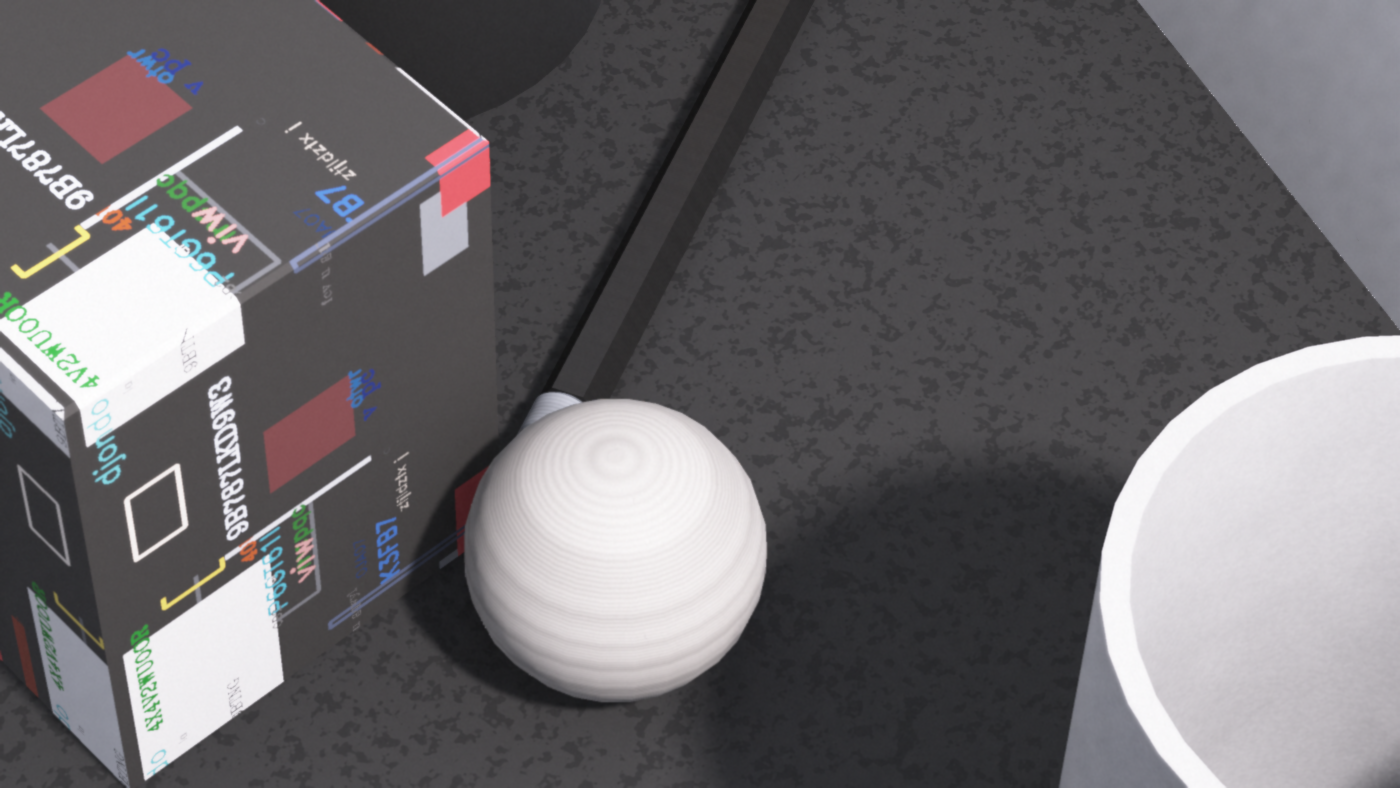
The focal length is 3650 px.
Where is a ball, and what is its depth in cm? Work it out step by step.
Pixel: (615, 550)
Edges: (508, 657), (722, 444)
Size in the image = sqrt((722 - 508)**2 + (657 - 444)**2) = 302 px
Real size ~ 3.9 cm
Distance = focal length * real size / size in the image = 3650 * 3.9 / 302 = 47.1 cm
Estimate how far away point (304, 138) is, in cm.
44.4
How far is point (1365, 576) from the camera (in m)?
0.433
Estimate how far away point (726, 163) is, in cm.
54.4
